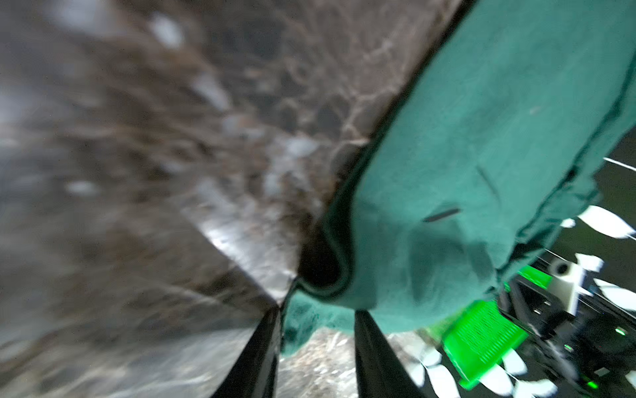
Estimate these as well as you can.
How far does the hand need to go straight ahead to be even with the green cloth @ x=502, y=131?
A) 0.004 m
B) 0.008 m
C) 0.016 m
D) 0.031 m
D
Determine the lateral and vertical displacement of the end effector required to align it with the green cloth @ x=502, y=131 in the end effector's frame.
A) right by 0.079 m and down by 0.068 m
B) left by 0.079 m and down by 0.068 m
C) right by 0.079 m and up by 0.068 m
D) left by 0.079 m and up by 0.068 m
C
